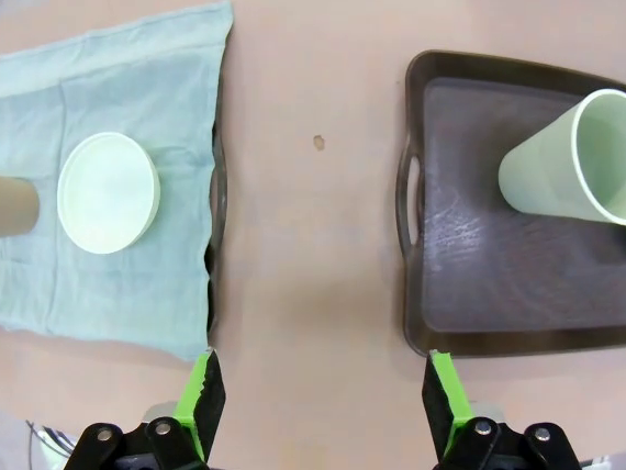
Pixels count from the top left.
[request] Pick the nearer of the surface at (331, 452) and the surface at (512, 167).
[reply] The surface at (512, 167)
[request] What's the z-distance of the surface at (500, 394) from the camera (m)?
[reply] 0.37m
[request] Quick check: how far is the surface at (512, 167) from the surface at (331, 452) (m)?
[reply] 0.34m
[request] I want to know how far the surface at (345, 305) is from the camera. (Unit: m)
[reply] 0.38m
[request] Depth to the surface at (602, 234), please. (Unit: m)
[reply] 0.35m
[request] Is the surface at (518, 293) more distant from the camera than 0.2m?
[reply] Yes
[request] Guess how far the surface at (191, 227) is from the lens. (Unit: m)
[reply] 0.38m
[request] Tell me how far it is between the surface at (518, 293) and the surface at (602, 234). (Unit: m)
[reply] 0.12m
